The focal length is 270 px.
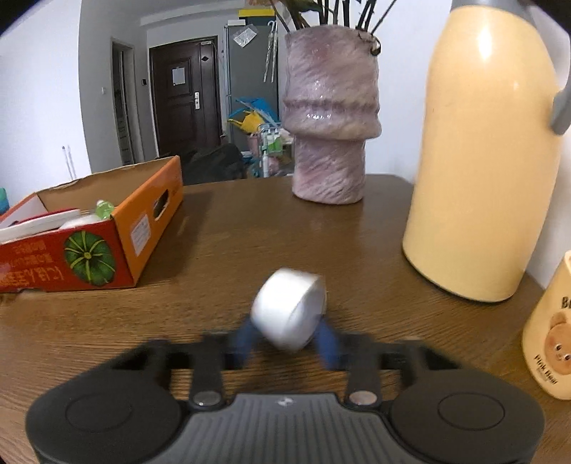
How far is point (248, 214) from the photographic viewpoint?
333 mm

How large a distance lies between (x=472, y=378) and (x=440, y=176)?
0.175 m

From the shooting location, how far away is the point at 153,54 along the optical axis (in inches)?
118.18

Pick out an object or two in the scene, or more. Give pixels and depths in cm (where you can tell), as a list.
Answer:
- bear mug (550, 332)
- purple vase (330, 118): 27.9 cm
- white cylindrical cap (289, 309): 12.1 cm
- yellow thermos (489, 161): 13.8 cm

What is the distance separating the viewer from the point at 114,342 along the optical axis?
16.2 centimetres

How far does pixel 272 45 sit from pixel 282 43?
9.75 inches

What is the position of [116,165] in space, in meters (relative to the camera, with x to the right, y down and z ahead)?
(-2.076, -1.121, 2.607)

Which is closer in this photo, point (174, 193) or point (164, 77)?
point (174, 193)

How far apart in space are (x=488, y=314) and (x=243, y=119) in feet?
8.609

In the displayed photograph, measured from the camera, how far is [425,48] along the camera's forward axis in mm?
382

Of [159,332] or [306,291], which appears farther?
[159,332]

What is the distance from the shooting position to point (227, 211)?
0.345 meters

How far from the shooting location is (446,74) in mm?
139

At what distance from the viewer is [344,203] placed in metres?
0.354

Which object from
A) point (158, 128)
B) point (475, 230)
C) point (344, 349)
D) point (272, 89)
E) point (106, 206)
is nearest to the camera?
point (344, 349)

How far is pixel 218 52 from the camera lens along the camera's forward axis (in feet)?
10.720

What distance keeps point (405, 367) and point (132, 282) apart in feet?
0.731

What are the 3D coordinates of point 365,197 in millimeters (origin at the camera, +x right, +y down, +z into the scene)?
(117, -90, 381)
